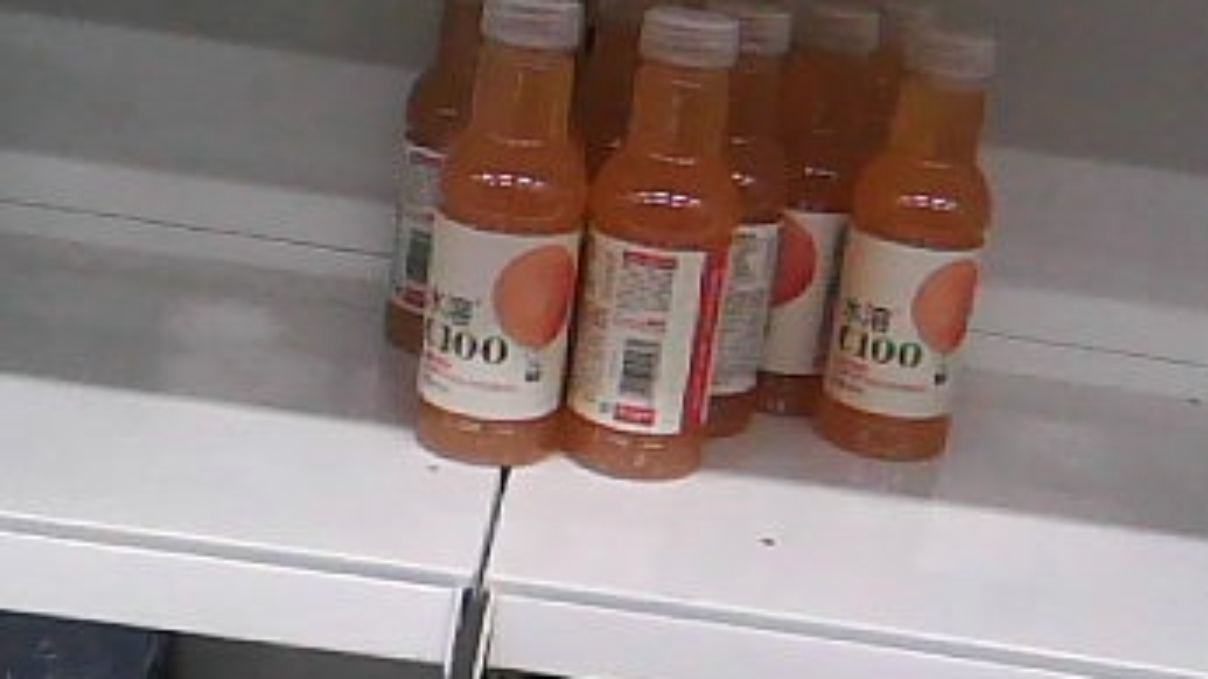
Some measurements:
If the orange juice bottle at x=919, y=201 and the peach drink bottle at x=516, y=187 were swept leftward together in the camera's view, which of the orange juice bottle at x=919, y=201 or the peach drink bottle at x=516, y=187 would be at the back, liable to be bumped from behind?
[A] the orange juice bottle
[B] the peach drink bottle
[A] the orange juice bottle
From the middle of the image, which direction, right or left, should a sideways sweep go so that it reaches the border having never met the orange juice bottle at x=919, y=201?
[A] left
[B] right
[A] left
